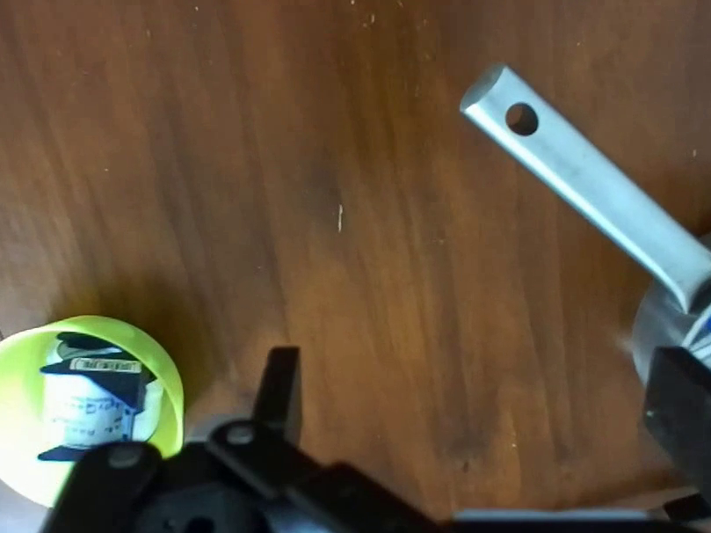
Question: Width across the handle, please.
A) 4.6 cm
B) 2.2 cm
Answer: B

